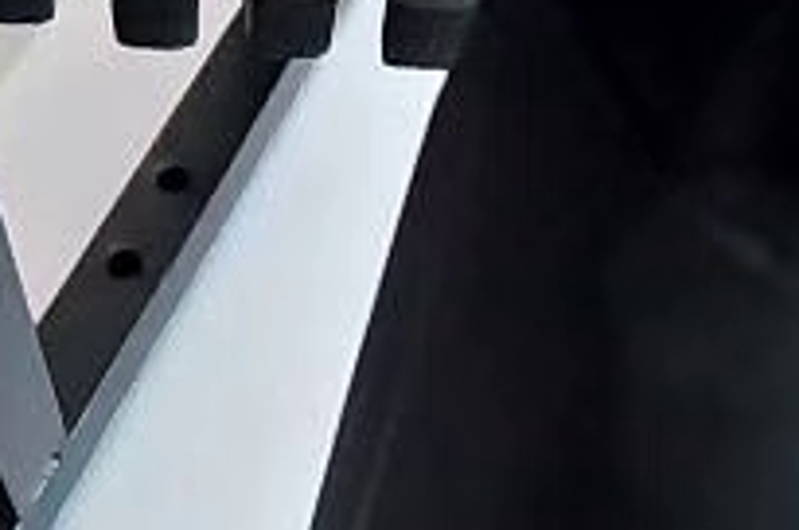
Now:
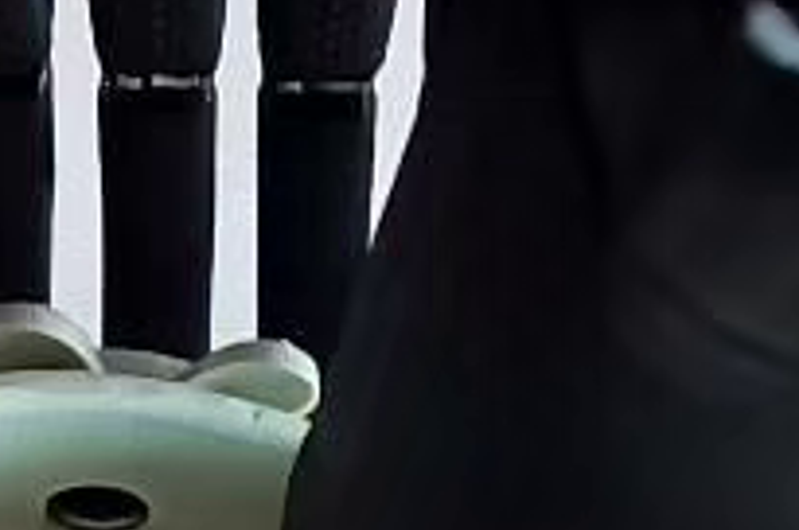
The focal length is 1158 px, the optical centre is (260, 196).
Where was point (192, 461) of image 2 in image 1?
out of view
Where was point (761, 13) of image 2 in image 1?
on the gripper
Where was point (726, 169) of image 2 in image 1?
on the gripper
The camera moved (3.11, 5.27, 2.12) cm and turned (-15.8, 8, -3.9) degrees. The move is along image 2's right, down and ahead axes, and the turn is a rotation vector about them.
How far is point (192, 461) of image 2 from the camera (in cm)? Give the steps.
Match in image 1: out of view, so can't triangulate
Estimated depth ≈ 9.3 cm
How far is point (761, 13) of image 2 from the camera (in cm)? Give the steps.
Match in image 1: it moves with the camera, so can't triangulate
Estimated depth ≈ 4.5 cm
